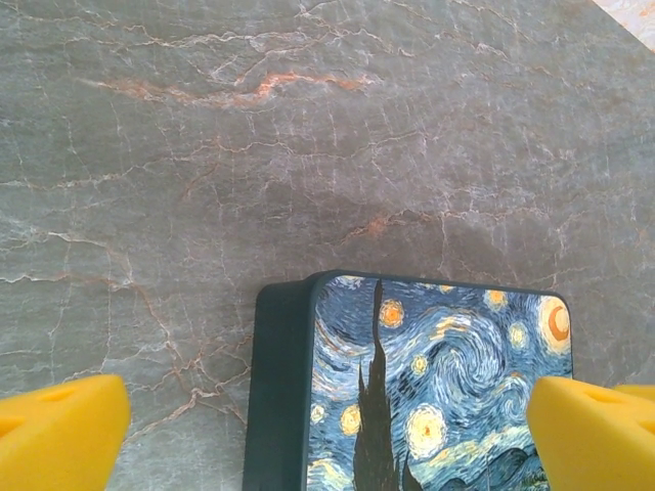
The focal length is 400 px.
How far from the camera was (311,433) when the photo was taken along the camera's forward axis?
0.153 meters

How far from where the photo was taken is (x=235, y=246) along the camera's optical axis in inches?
8.87

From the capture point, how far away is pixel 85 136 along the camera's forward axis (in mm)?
197

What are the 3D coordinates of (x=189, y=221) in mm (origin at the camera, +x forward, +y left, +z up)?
(215, 71, 13)

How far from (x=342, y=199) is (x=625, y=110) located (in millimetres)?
418

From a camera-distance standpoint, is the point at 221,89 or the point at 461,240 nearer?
the point at 221,89

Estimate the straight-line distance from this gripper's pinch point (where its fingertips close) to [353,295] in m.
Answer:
0.078

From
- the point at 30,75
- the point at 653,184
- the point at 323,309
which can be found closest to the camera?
the point at 323,309

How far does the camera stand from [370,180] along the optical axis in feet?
0.906

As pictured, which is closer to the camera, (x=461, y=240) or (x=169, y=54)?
(x=169, y=54)

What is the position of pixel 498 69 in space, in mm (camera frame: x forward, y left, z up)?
(362, -160, 161)

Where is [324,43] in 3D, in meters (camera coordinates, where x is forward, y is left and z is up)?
(0.273, -0.002, 0.139)

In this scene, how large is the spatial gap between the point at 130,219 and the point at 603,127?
482mm

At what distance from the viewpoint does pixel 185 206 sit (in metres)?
0.215

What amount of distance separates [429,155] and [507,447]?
0.200m

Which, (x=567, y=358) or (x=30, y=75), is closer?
(x=30, y=75)

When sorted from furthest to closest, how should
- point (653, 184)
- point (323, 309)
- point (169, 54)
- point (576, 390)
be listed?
1. point (653, 184)
2. point (169, 54)
3. point (323, 309)
4. point (576, 390)

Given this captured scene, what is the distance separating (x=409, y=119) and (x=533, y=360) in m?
0.185

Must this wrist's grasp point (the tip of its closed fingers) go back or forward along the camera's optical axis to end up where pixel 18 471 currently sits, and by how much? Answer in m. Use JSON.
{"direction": "back", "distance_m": 0.031}

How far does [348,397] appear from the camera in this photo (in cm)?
16.2

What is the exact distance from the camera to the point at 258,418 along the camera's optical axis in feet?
0.653

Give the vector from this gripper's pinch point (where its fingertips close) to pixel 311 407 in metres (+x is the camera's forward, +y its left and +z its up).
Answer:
(0.061, 0.005, -0.027)

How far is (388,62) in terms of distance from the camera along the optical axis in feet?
0.980

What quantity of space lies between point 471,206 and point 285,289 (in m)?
0.192

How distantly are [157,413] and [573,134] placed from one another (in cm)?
44.3

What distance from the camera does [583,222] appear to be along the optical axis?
0.394m

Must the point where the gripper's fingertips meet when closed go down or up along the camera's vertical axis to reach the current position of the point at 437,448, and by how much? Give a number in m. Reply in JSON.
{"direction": "down", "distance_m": 0.056}
